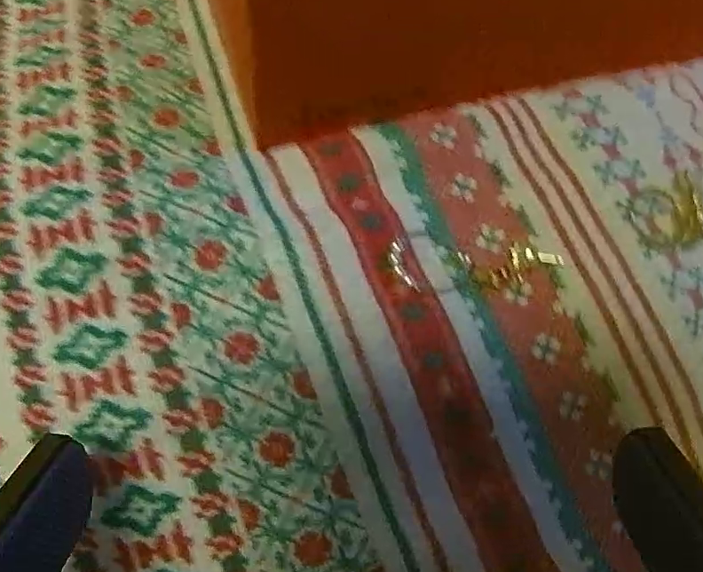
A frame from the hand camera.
The surface at 621,533 and the gold earring located at 511,260: which is further from the camera?
gold earring located at 511,260
Calculate the distance from the red box located at 490,18 to the gold earring located at 511,260. [metres]
0.059
checking depth order, the surface at 120,530 or the surface at 595,22 nearer the camera?
surface at 120,530
Where along the depth axis is the red box located at 490,18, counting from the camera? [metres]
0.142
How far does the surface at 120,530 sit from the surface at 621,533? [metres]
0.106
Find the depth of the surface at 359,34. [metres]
0.134
